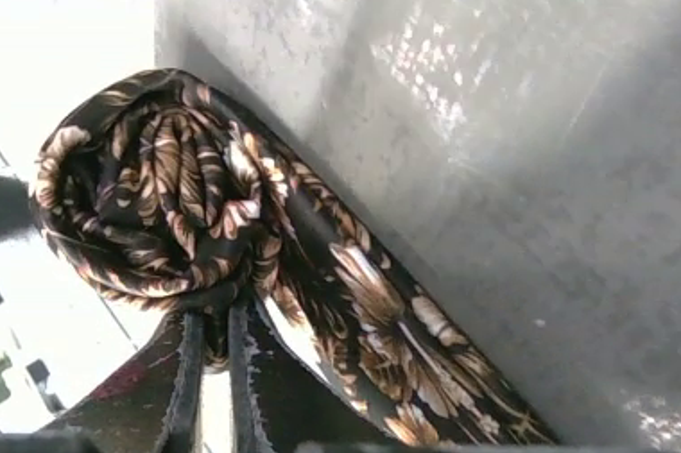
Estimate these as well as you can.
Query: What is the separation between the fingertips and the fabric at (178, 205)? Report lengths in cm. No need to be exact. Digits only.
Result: 3
